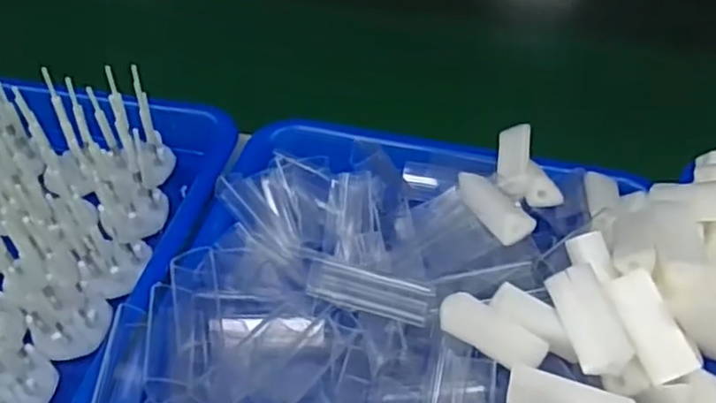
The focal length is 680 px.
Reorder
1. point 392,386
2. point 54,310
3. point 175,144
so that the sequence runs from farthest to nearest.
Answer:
point 175,144, point 54,310, point 392,386

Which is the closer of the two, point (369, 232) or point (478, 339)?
point (478, 339)

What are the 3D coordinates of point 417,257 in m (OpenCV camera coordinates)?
(0.030, 0.028, 0.337)

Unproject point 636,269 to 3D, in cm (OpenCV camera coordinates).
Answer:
(11.8, 2.9, 28.9)

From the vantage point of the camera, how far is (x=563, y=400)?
0.865ft

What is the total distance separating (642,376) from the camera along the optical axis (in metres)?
0.275

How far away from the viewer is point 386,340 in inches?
12.04

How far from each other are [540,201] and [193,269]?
0.598 ft

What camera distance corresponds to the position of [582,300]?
0.282 meters

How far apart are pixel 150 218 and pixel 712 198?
0.960 ft

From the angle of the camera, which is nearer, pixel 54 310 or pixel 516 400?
pixel 516 400

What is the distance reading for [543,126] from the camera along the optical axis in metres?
1.746

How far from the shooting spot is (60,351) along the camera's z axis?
336 millimetres

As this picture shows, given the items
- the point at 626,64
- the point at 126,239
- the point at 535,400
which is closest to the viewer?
the point at 535,400

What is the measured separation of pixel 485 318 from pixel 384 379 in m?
0.054

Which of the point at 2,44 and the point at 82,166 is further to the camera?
the point at 2,44

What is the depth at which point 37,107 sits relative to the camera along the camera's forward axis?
384mm

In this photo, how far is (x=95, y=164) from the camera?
0.400m

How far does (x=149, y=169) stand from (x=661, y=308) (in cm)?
29.3

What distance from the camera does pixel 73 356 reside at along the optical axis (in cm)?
33.9

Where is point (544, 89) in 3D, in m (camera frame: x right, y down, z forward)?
(0.494, -0.297, 1.805)

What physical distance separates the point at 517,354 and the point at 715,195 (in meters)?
0.114

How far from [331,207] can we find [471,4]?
1.861 meters
